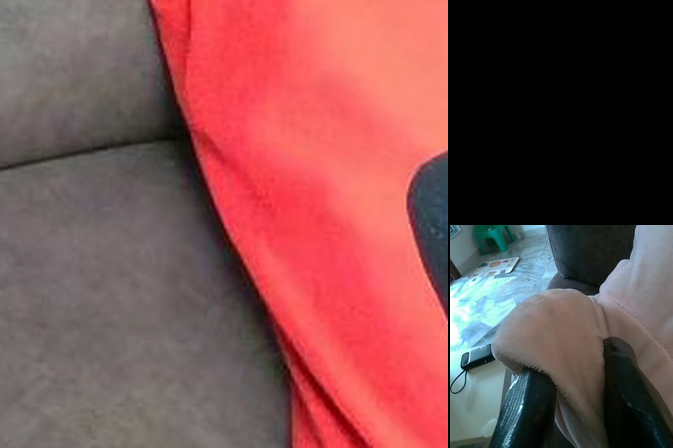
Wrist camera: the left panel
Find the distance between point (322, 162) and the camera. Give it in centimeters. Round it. 46
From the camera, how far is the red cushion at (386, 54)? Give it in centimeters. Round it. 48
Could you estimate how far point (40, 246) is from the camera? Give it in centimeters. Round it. 51
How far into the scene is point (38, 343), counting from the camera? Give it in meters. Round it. 0.46
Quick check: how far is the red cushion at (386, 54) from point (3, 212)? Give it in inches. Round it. 10
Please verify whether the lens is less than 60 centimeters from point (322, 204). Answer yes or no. yes
